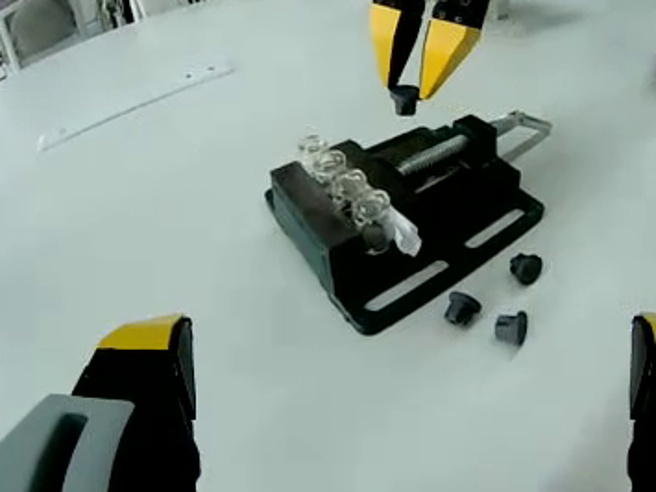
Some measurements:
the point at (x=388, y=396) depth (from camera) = 18.1 centimeters.
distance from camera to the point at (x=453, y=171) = 25.0 centimeters.
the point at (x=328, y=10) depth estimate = 67.5 centimeters.
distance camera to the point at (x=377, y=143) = 32.8 centimeters.
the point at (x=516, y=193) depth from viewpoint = 25.1 centimeters.
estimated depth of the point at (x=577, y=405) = 15.4 centimeters.
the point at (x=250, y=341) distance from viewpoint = 21.1 centimeters.
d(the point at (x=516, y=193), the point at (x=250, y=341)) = 20.0 centimeters.
